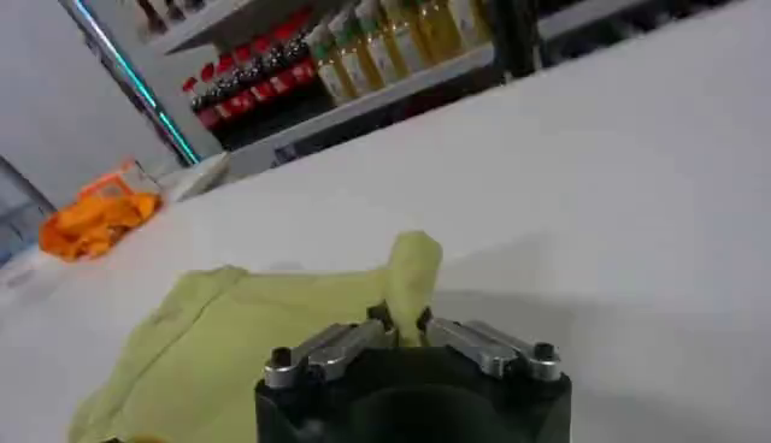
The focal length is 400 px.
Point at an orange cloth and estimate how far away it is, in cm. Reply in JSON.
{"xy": [89, 225], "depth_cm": 79.4}
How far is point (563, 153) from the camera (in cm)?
31.6
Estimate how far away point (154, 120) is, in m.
1.12
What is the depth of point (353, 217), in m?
0.39
